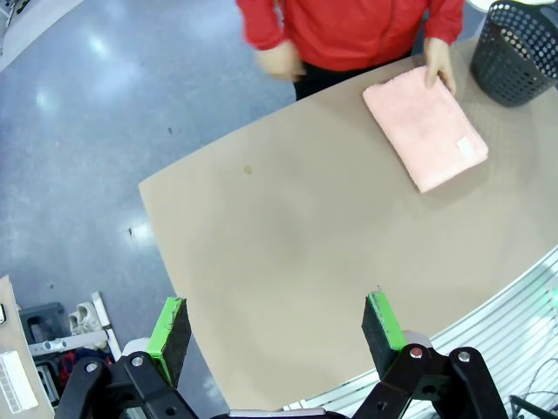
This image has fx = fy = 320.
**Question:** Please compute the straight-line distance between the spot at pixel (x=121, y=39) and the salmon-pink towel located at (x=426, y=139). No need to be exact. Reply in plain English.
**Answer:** They're about 240 cm apart.

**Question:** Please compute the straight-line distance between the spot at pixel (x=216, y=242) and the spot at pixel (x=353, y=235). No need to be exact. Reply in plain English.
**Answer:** They're about 29 cm apart.

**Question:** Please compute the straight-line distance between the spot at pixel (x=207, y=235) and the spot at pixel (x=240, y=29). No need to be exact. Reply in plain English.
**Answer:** They're about 172 cm apart.

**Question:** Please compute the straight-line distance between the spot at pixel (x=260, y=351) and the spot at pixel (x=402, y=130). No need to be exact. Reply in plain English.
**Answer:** They're about 55 cm apart.

